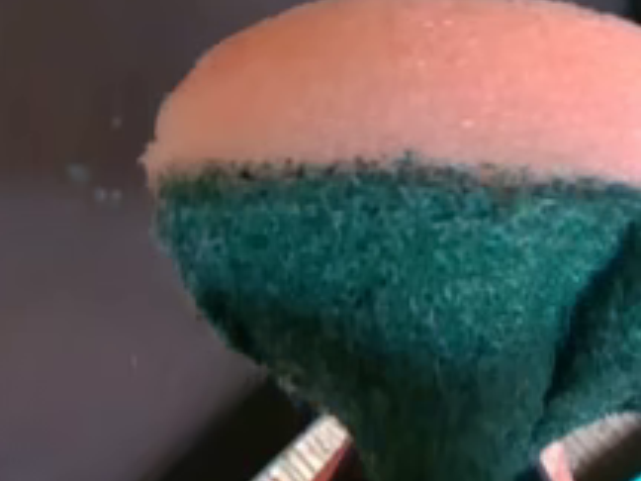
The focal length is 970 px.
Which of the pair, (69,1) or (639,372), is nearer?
(639,372)

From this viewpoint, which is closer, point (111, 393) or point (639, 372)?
point (639, 372)

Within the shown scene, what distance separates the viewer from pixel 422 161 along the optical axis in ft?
0.216

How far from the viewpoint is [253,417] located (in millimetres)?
284

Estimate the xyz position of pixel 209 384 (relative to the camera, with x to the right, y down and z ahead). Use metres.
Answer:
(-0.031, 0.041, 0.291)

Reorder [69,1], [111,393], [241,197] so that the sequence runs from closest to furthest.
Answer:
[241,197] → [69,1] → [111,393]

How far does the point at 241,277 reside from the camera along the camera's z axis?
0.236ft

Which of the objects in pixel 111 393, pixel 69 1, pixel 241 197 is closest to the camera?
pixel 241 197

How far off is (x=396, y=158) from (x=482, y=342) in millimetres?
15

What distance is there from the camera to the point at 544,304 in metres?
0.069

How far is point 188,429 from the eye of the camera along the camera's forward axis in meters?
0.293

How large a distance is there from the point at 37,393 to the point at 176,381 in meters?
0.038

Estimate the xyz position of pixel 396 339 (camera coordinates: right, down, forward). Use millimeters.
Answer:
(6, 7, 71)

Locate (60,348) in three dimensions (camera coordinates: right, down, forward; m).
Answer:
(-0.071, 0.029, 0.284)

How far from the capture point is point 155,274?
0.283 metres

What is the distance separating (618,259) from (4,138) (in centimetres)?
22.9

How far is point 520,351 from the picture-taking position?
70 millimetres

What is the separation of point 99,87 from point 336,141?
212 mm

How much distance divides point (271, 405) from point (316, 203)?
0.221 m

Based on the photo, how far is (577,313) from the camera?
0.071 meters

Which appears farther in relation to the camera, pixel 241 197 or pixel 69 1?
pixel 69 1

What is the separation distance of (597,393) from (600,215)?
1.7cm

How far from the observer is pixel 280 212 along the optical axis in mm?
69
